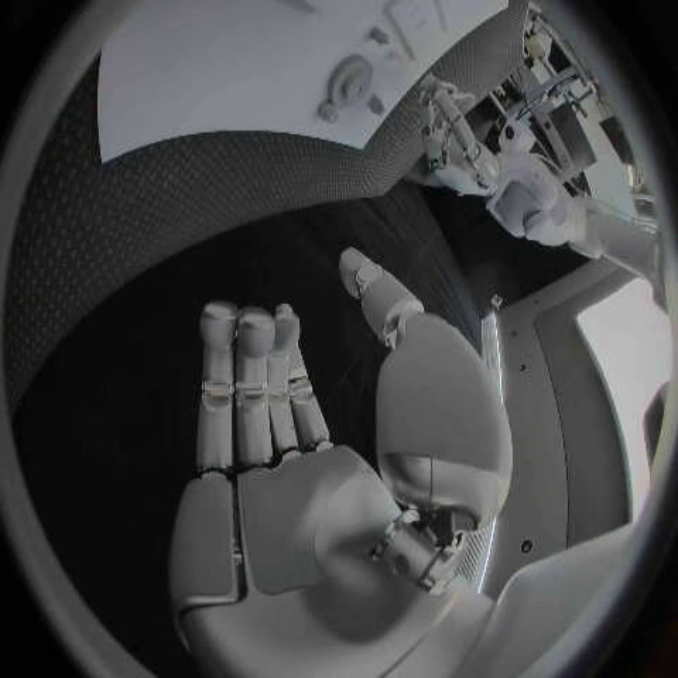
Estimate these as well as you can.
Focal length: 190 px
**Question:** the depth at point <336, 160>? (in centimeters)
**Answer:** 29.9 cm

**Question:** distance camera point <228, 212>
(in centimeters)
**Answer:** 22.5 cm

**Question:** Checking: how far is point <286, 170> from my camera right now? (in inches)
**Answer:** 9.4 in

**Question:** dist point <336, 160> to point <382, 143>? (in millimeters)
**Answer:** 133 mm

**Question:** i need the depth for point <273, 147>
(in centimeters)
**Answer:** 18.6 cm

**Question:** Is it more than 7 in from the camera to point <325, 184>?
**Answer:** yep

